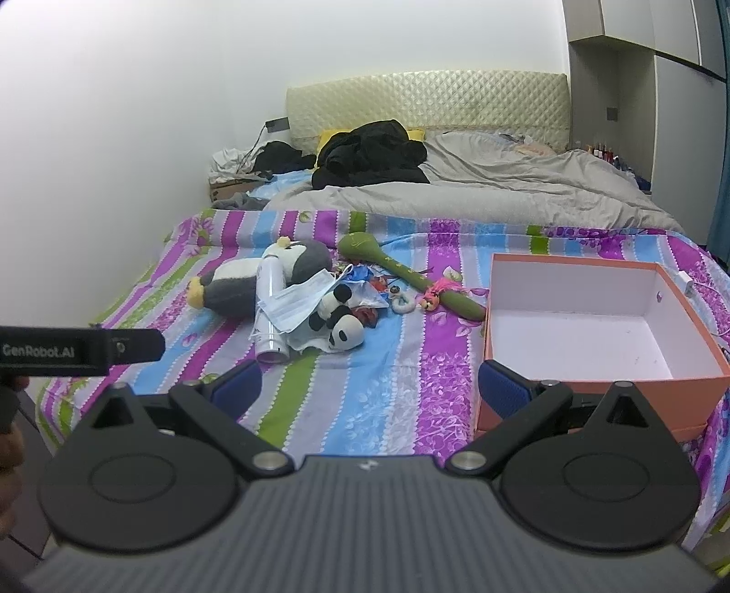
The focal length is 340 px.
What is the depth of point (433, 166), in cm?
121.7
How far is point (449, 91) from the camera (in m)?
1.78
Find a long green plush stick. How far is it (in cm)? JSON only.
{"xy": [356, 246], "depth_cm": 82.8}
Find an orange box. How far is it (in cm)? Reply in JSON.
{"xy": [589, 324], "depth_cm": 52.1}
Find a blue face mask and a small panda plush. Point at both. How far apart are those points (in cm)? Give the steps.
Blue face mask: pixel (287, 309), depth ~ 58.6 cm
Small panda plush: pixel (333, 311), depth ~ 57.0 cm
Offset across the image ~ 8.3 cm
Depth offset = 58.6 - 57.0 = 1.6 cm
Distance = sqrt(offset across the image**2 + depth offset**2) = sqrt(8.3**2 + 1.6**2) = 8.5 cm
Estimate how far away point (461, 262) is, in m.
0.75
